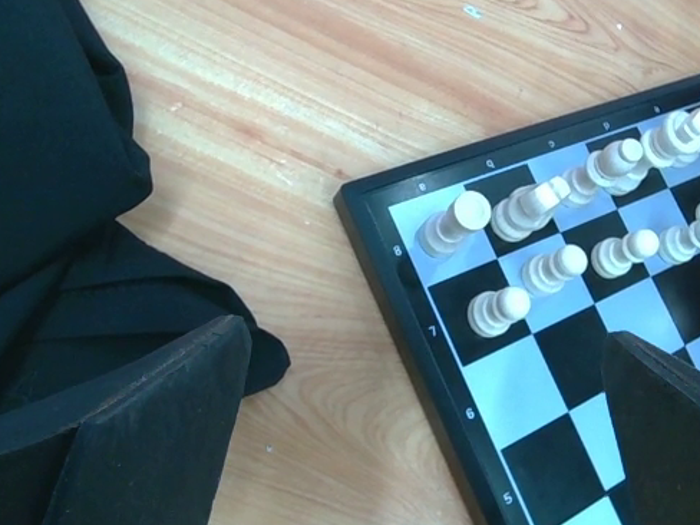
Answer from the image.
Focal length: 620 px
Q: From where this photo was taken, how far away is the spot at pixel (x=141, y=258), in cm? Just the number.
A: 20.2
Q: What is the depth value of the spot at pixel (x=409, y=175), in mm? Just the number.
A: 232
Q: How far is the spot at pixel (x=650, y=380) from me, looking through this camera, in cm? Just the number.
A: 10.8
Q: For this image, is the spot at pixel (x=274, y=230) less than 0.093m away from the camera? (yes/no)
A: no
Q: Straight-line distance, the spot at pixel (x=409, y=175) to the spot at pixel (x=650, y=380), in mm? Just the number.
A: 139
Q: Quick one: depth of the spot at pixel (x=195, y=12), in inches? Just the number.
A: 9.8
